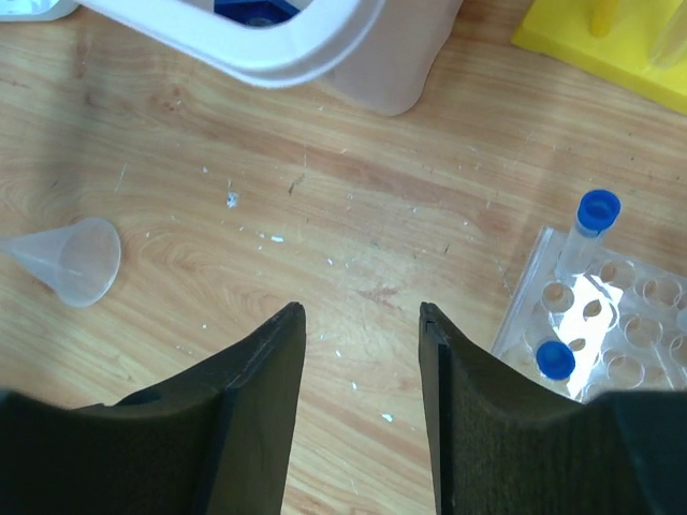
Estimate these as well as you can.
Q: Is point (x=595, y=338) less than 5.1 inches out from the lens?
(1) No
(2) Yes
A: 1
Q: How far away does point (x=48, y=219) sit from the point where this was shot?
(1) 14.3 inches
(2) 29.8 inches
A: 1
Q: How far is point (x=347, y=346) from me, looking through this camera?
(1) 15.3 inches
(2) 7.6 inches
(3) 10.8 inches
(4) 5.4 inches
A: 3
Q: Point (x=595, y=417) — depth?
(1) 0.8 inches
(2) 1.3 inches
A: 2
